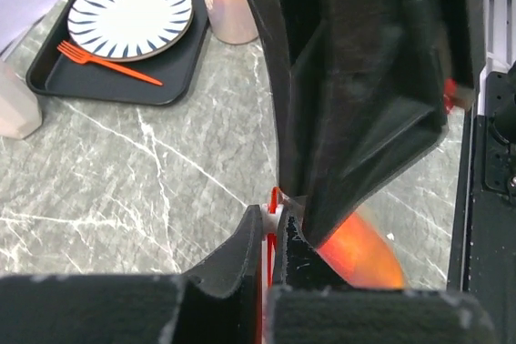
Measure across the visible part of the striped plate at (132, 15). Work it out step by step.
True size ~ 20.2 cm
Opposite edges: (68, 16), (192, 16)
Size in the image = 192 - 68 = 124 px
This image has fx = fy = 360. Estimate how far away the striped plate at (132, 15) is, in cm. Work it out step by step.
Depth = focal length * true size / size in the image = 360 * 20.2 / 124 = 58.6 cm
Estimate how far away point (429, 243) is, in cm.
42.9
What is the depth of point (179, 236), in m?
0.434
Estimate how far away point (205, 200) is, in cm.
45.4
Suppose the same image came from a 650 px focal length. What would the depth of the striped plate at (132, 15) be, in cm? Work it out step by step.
Depth = focal length * true size / size in the image = 650 * 20.2 / 124 = 105.9 cm
